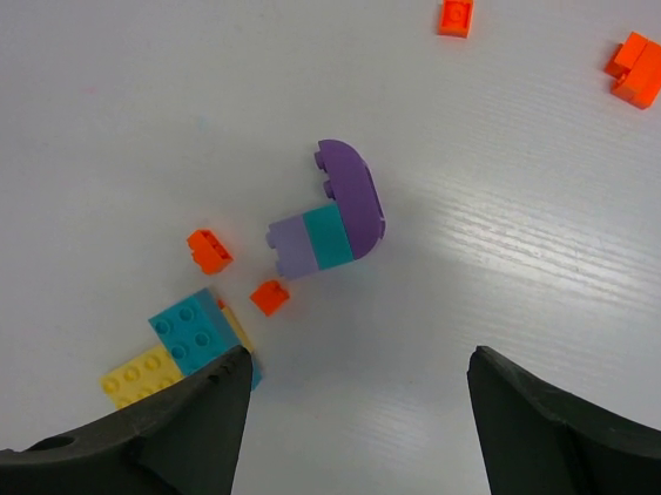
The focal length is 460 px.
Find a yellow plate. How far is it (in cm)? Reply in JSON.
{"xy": [141, 378], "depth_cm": 27.6}
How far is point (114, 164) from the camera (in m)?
0.28
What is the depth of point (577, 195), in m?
0.25
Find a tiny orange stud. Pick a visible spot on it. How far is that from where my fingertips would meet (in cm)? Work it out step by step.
Where the fingertips would meet: pixel (358, 357), depth ≈ 14.9 cm
Tiny orange stud: pixel (269, 296), depth ≈ 26.1 cm
Forward = object depth - fingertip depth = 26.1 - 14.9 = 11.2 cm
Right of the fingertips ≈ -5.2 cm
Down from the fingertips ≈ -1.7 cm
Total distance = √(forward² + right² + down²) = √(11.2² + (-5.2)² + (-1.7)²) = 12.5 cm
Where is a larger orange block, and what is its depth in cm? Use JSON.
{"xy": [639, 68], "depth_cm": 22.6}
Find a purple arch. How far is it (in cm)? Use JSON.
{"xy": [353, 194], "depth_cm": 23.3}
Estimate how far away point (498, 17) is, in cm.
24.3
